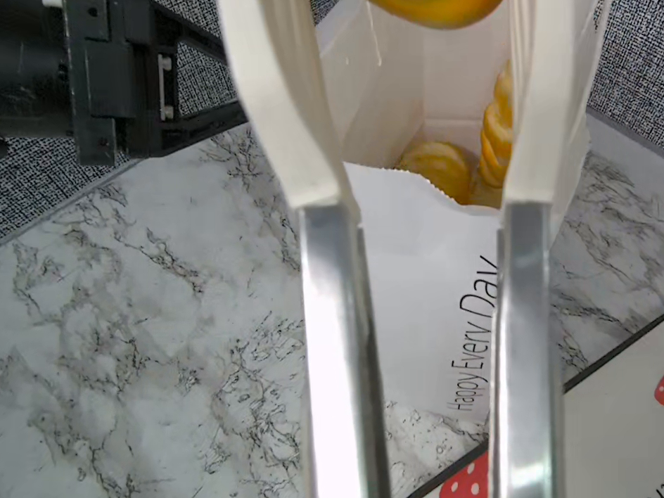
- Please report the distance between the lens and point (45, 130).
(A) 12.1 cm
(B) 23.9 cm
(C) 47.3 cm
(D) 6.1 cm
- B
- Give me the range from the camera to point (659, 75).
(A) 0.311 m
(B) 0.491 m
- B
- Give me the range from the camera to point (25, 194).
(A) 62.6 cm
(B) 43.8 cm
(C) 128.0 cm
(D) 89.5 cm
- A
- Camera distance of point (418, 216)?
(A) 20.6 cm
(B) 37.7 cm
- A
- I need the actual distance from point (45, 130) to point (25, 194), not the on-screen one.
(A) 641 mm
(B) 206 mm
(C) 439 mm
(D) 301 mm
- C
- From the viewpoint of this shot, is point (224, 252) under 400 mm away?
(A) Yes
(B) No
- B
